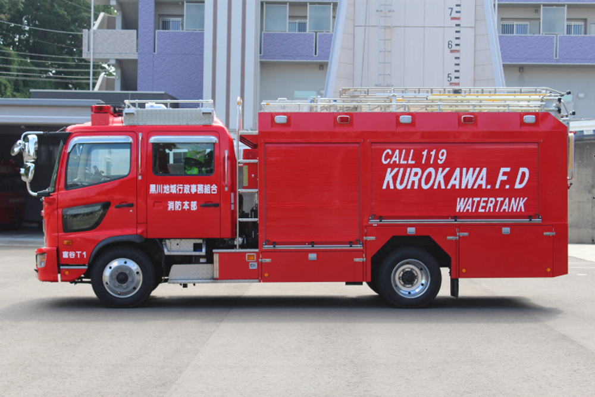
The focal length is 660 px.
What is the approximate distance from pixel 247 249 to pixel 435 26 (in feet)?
31.7

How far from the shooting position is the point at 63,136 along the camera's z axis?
10.3 metres

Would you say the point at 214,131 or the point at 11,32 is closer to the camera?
the point at 214,131

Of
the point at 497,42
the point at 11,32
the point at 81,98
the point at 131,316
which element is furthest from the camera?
the point at 11,32

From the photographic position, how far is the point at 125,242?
10250mm

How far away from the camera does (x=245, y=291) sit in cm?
1259

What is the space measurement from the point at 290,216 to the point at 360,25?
861 cm

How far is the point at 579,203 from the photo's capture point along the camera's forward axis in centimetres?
2453

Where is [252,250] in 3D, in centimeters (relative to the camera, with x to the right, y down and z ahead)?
(-69, 80, 1018)

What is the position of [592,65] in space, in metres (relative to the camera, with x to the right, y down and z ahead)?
(13.25, -5.95, 29.70)

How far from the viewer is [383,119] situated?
1023cm

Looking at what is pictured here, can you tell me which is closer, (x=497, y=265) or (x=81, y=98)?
(x=497, y=265)

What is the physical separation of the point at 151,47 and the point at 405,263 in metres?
21.3

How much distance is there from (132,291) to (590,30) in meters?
27.5

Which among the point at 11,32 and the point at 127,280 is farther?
the point at 11,32

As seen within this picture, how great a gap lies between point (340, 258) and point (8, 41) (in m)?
48.4

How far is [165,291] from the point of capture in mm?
12594

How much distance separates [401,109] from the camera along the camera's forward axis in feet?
35.2

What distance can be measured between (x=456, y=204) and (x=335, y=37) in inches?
321

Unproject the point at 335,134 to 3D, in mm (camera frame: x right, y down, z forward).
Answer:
(592, -991, 10211)

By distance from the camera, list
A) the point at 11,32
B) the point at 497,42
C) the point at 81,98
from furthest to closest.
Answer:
the point at 11,32 → the point at 81,98 → the point at 497,42

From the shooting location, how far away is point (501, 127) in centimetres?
1026

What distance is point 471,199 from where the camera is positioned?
1023 centimetres
